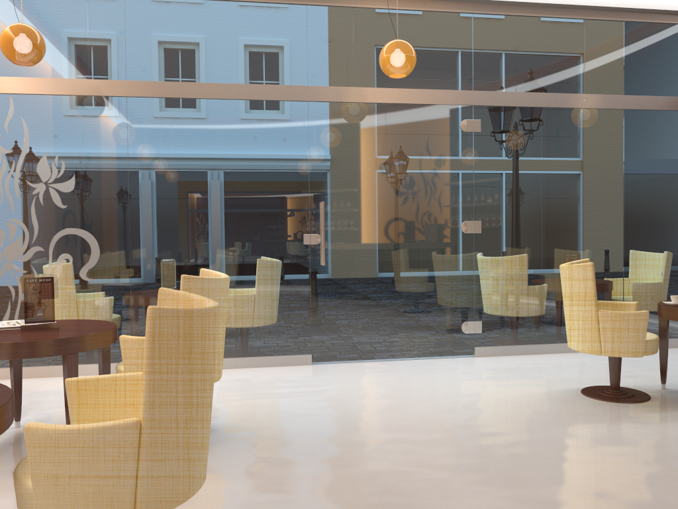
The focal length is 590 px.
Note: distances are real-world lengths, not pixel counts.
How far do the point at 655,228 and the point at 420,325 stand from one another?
107 inches

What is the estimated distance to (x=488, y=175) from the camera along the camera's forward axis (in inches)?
230

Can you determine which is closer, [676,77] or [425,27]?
[425,27]

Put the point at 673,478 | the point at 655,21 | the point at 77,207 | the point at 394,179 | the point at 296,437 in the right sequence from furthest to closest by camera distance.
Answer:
the point at 655,21 → the point at 394,179 → the point at 77,207 → the point at 296,437 → the point at 673,478

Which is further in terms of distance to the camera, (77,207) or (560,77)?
(560,77)

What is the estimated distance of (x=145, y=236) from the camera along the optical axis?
5.33 m

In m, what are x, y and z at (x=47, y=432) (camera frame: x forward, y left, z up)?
(1.70, 0.84, -0.51)

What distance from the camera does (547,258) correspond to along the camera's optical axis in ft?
19.6

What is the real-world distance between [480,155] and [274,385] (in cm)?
299

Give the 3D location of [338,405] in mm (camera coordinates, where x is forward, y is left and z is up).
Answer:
(4237, 7, -1092)

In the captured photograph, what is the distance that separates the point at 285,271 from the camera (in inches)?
218

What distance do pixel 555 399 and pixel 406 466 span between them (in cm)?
176

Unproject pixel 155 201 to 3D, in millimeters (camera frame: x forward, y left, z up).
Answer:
(5339, 1665, 479)

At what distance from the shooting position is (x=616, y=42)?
19.8 ft

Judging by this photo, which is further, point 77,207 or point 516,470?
point 77,207

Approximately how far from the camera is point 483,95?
5806 millimetres

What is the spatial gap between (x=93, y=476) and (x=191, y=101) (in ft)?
13.9

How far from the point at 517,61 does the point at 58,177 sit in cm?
449

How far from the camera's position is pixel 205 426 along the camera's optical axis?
202 cm

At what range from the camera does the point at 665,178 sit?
6.16 meters

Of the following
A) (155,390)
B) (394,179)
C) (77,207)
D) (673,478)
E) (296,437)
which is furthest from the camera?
(394,179)

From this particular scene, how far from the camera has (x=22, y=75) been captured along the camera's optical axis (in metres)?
5.13

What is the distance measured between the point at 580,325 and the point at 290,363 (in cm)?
262
